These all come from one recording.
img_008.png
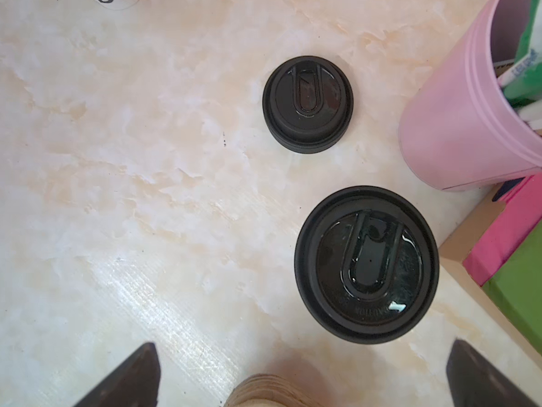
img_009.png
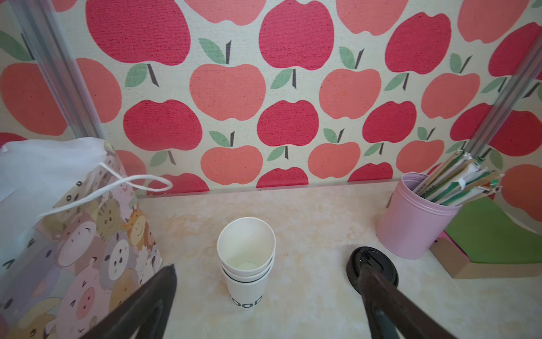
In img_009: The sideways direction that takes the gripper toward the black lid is right.
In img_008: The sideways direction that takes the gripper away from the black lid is left.
